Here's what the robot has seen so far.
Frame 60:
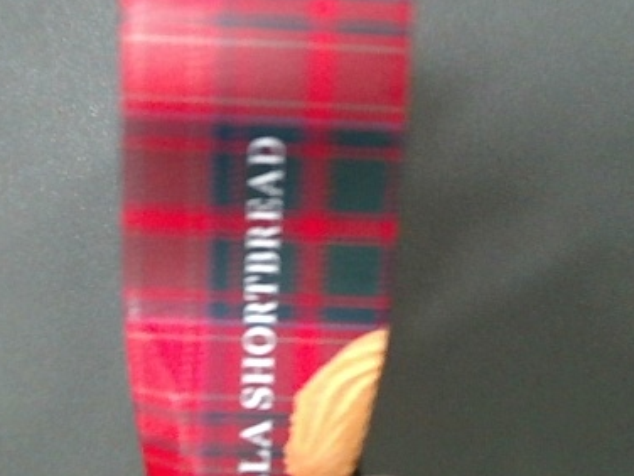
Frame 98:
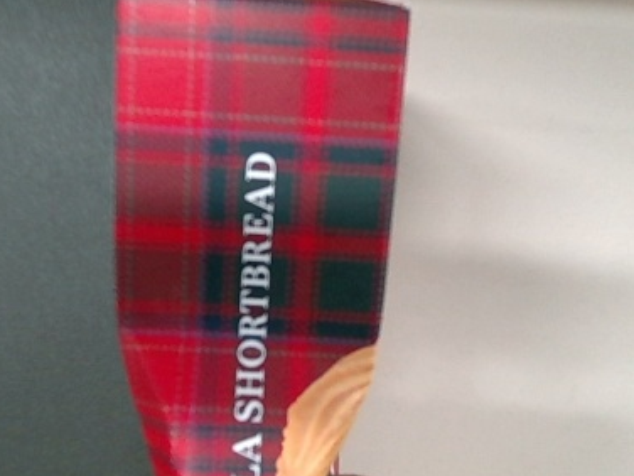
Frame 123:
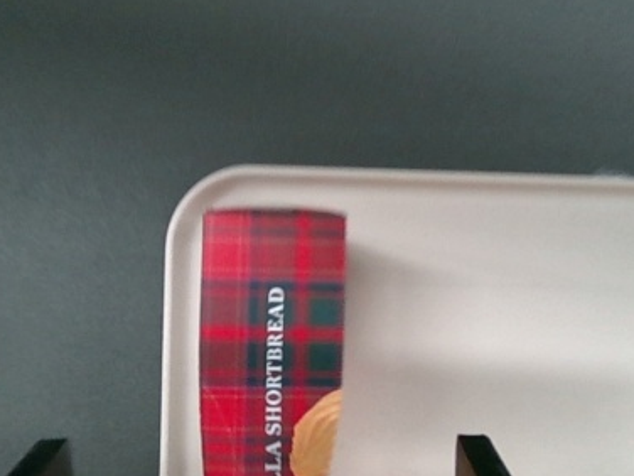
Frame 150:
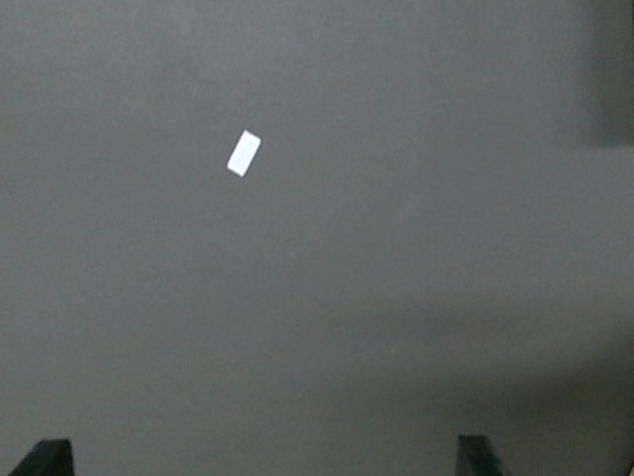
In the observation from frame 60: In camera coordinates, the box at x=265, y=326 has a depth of 3.7 in.
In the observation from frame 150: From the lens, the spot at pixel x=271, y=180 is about 23.4 in away.
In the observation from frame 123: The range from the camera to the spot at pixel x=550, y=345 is 11.4 in.
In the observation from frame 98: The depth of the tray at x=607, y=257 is 9.2 in.
